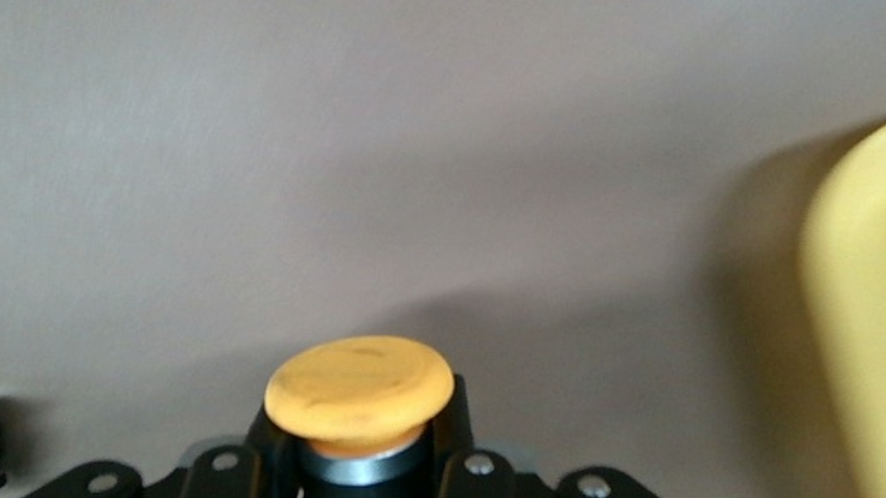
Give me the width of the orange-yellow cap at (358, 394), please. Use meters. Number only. 0.039
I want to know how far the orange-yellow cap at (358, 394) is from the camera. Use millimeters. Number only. 135
